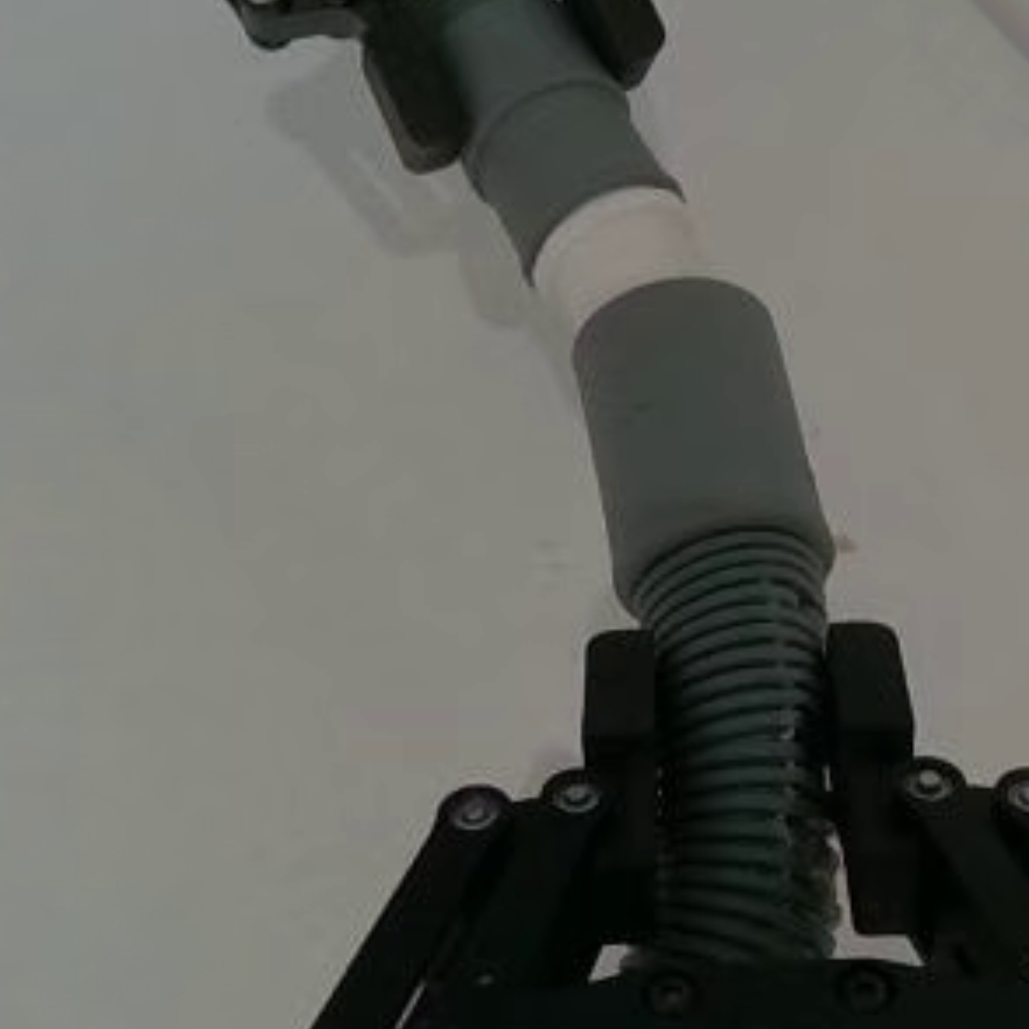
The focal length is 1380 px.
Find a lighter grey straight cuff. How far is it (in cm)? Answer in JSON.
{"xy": [554, 145], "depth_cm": 18.1}
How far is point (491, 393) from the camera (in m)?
0.275
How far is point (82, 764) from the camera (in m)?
0.222
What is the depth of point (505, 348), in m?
0.281
